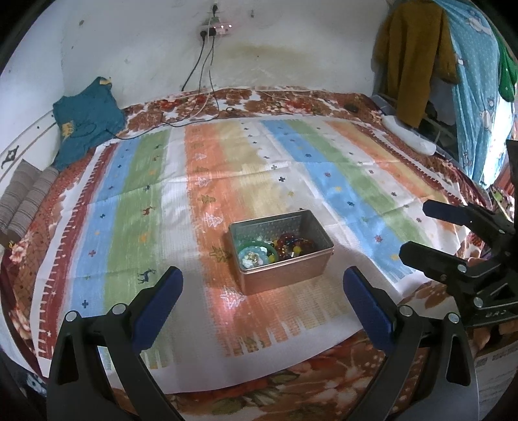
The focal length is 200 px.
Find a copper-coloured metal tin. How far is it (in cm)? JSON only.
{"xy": [285, 275], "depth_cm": 27.4}
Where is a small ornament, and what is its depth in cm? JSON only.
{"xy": [257, 254], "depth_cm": 33.8}
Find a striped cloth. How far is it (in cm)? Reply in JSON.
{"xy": [259, 181], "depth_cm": 48.8}
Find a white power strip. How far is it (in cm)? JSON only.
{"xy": [409, 135], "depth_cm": 83.1}
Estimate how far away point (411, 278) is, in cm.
28.8
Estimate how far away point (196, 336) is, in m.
0.220
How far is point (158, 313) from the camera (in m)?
0.077
